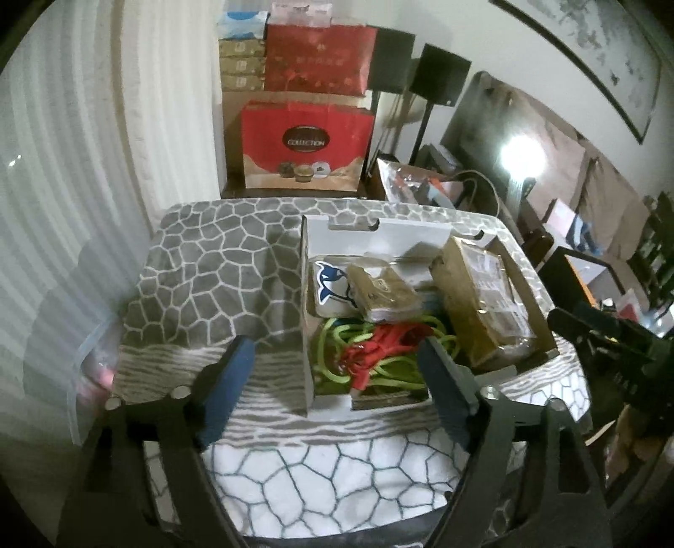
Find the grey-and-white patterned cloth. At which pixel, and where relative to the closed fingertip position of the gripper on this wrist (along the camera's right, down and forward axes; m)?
(211, 274), offset (-0.140, -0.032, 0.141)

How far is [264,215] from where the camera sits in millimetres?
343

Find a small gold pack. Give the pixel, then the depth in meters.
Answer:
(383, 291), 0.234 meters

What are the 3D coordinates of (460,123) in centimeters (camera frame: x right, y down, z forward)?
(57.0, -67.5, 94.4)

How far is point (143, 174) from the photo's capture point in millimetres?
285

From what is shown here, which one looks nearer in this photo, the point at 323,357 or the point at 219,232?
the point at 323,357

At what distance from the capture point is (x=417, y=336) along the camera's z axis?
21.0 centimetres

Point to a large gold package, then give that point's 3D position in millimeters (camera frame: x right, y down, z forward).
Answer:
(480, 295), at (136, 22, 215)

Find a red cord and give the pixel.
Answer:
(379, 346)

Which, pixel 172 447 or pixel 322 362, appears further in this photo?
pixel 322 362

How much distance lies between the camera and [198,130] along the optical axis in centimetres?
40.3

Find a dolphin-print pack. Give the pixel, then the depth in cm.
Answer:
(331,283), 27.0 cm

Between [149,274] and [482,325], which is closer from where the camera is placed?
[482,325]

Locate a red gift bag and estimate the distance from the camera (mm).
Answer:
(306, 148), 613 mm

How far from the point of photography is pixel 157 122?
0.27 metres

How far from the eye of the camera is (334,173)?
0.69 m

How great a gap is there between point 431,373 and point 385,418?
0.14m

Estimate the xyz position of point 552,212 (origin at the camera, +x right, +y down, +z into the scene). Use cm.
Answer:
(90.6, -24.7, 77.7)

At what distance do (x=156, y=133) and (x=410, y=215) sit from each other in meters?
0.41

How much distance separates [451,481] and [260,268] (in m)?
0.29

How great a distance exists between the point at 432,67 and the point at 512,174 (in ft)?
1.58

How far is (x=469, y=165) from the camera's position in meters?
0.84

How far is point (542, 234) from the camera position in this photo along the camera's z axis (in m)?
0.49
